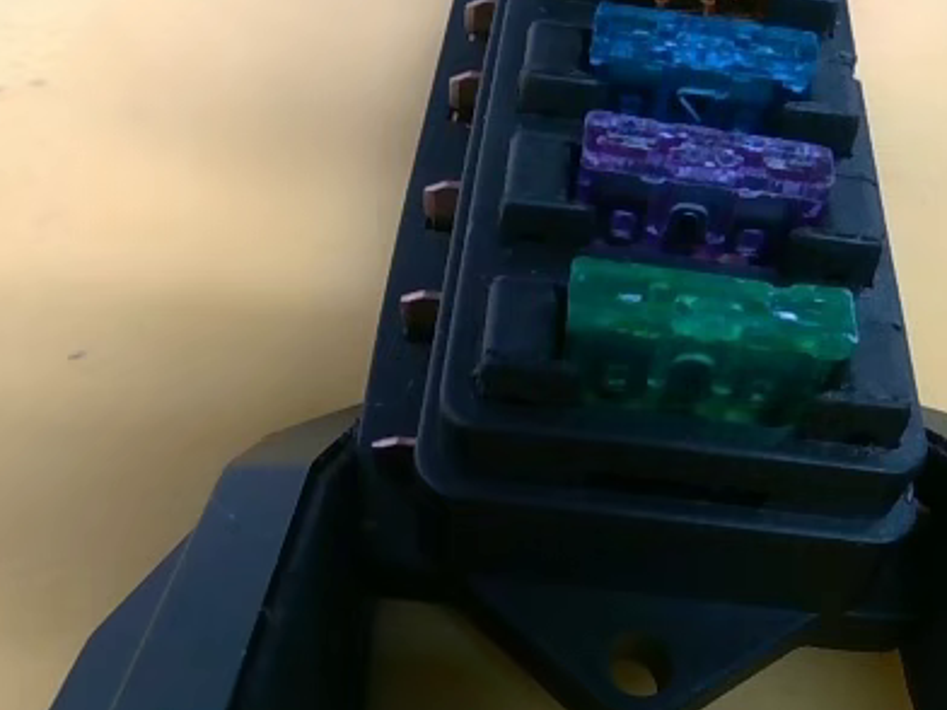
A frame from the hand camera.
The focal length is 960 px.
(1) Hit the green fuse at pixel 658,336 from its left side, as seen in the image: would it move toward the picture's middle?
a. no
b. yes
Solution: a
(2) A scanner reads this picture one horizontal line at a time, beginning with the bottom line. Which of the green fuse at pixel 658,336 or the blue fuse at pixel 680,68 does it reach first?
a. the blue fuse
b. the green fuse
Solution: b
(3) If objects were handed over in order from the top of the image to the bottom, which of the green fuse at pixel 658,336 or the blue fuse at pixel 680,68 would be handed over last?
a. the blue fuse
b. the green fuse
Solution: b
